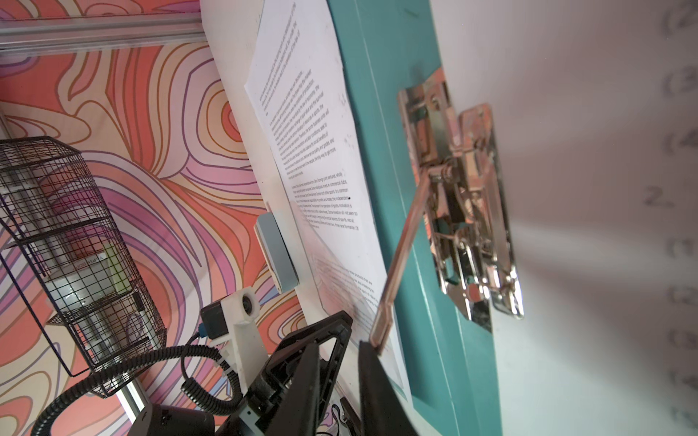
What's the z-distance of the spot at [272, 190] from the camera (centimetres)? 41.9cm
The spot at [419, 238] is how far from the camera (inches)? 4.7in
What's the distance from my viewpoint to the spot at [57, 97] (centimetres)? 45.2cm
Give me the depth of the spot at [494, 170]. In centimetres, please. 7.6cm
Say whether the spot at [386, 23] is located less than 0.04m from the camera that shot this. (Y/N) N
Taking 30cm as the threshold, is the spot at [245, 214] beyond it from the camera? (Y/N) Y
